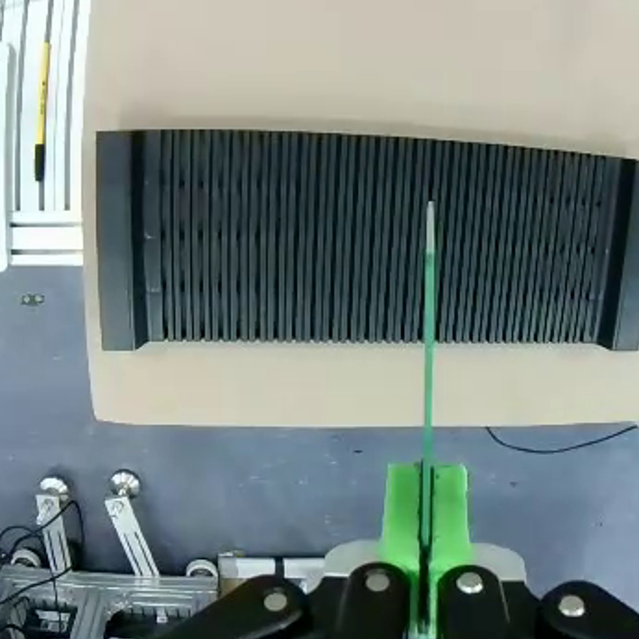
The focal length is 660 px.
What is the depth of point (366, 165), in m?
0.531
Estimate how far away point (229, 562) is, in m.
1.631
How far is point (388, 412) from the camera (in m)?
0.620
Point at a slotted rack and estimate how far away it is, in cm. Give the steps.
Pixel: (379, 244)
Endpoints: (380, 137), (380, 342)
Span in pixels = 342 - 137 = 205 px
Real span ~ 17.6 cm
Depth = focal length * real span / span in pixels = 660 * 17.6 / 205 = 56.7 cm
